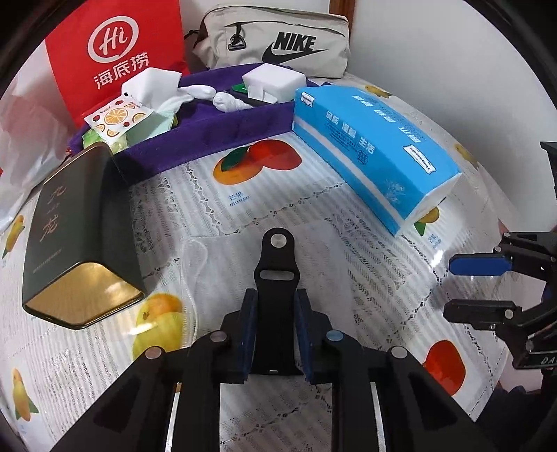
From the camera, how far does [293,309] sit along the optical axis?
117 mm

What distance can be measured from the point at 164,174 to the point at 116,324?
0.456 feet

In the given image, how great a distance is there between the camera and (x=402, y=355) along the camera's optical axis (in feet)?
0.202

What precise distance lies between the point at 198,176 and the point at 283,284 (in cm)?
12.1

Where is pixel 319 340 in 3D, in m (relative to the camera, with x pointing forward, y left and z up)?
(0.077, -0.018, -0.039)

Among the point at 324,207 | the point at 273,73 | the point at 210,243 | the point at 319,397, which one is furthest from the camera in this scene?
the point at 273,73

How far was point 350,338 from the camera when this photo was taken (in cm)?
7.6

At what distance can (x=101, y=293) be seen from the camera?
0.349ft

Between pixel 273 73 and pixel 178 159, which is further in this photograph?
pixel 273 73

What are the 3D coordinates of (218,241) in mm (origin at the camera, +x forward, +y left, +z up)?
(145, 39, 0)

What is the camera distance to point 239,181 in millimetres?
175

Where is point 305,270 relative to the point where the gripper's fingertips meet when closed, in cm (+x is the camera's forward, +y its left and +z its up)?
(0.6, -2.0, 1.6)

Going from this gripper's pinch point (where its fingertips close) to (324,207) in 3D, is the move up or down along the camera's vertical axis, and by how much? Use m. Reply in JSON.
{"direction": "up", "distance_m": 0.062}

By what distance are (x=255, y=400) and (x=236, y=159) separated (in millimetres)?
192

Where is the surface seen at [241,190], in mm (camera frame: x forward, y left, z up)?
(170, 28, 42)

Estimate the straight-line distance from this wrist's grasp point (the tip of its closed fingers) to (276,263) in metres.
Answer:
0.021

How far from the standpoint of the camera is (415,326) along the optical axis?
116 millimetres

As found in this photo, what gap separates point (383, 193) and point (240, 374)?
147mm

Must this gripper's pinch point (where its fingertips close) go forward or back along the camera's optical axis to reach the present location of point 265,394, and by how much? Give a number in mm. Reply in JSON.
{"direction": "back", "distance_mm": 34}

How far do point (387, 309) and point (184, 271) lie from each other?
0.137 m

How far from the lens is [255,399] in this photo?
0.094 meters

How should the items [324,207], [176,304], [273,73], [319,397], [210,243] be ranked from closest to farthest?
[319,397], [176,304], [210,243], [324,207], [273,73]

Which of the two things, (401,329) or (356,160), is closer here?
(401,329)

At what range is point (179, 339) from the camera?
110 mm

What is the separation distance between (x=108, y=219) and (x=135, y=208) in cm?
6.3

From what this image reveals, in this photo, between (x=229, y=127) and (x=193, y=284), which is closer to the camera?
(x=193, y=284)

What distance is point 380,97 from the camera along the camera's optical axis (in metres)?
0.324
